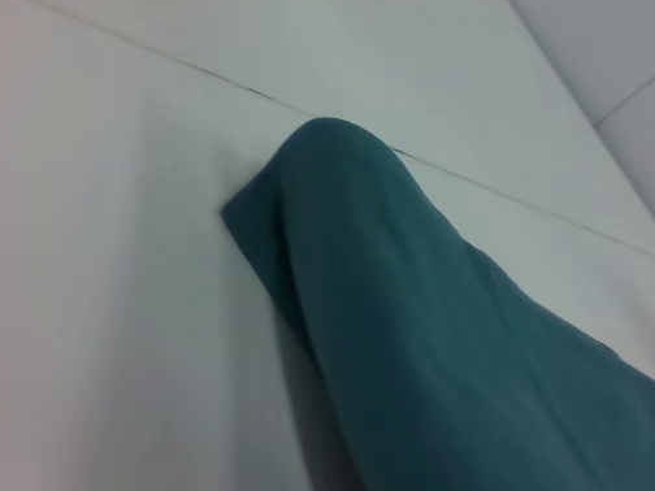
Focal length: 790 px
* **range to point 3,339 (centimetres):** 20
* **point 200,203 camera distance (centimetres):** 29
* **point 177,156 z-depth (centimetres):** 30
* **point 484,18 distance from viewpoint (centimetres):** 83
* **point 408,83 depth (from camera) (centimetres):** 55
* **which nearer point 565,125 or point 147,29:** point 147,29
* **point 3,339–point 147,29 distance (centimetres):** 19
